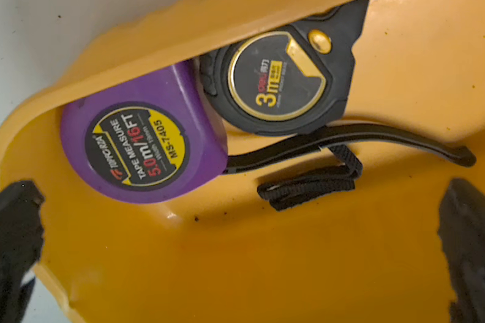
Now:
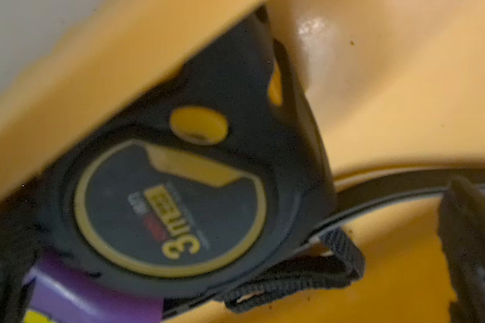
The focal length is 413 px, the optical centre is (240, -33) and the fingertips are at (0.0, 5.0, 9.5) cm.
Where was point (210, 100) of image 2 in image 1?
[328, 32]
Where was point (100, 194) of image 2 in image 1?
[251, 52]
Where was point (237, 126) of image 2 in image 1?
[333, 50]
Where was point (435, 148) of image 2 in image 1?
[407, 117]
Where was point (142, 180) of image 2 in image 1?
[276, 55]
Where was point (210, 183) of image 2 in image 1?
[303, 72]
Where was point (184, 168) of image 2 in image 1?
[298, 58]
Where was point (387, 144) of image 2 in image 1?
[382, 106]
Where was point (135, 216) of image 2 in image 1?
[258, 72]
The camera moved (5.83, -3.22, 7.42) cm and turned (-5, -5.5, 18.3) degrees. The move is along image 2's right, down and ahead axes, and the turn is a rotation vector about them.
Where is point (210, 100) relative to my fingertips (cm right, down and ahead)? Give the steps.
Same point in image 1: (328, 32)
Lens distortion: small
Without the rotation = (328, 32) rotated by (5, 5.5, -18.3) degrees = (380, -40)
Shift in x = 380 - 210 = 170 px
Pixels from centre = 380 - 240 = 140 px
Depth = (focal length * move right - pixels from centre * move ahead) / shift = (413 * 5.83 - 140 * 7.42) / 170 = (2407.79 - 1038.8) / 170 = 1368.99 / 170 = 8.1 cm
Right of the camera: about -0.6 cm
Down from the camera: about 2.4 cm
From the fingertips = (right, down, depth) - fingertips = (-0.6, 2.4, 8.1) - (0.0, 5.0, 9.5) = (-0.6, -2.6, -1.4) cm
Between the fingers? no
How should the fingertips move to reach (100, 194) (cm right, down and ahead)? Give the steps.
Same point in image 1: (251, 52)
Lens distortion: small
Without the rotation = (251, 52) rotated by (5, 5.5, -18.3) degrees = (310, 2)
Shift in x = 310 - 100 = 210 px
Pixels from centre = 310 - 240 = 70 px
Depth = (focal length * move right - pixels from centre * move ahead) / shift = (413 * 5.83 - 70 * 7.42) / 210 = (2407.79 - 519.4) / 210 = 1888.39 / 210 = 9.0 cm
Right of the camera: about -3.0 cm
Down from the camera: about 4.6 cm
From the fingertips = (right, down, depth) - fingertips = (-3.0, 4.6, 9.0) - (0.0, 5.0, 9.5) = (-3.0, -0.4, -0.5) cm
Between the fingers? maybe
